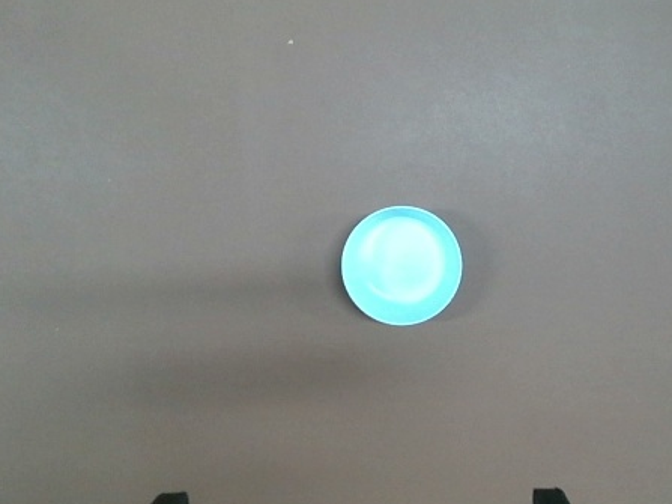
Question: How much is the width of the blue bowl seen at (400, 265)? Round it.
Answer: 5 inches

